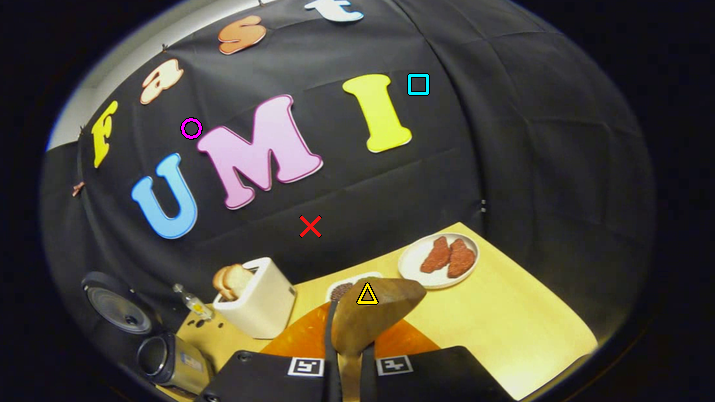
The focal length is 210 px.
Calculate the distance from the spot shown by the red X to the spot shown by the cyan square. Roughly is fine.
70 cm
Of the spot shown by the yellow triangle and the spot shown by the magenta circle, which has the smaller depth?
The spot shown by the yellow triangle
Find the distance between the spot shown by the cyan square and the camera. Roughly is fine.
64 cm
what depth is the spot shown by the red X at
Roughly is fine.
66 cm
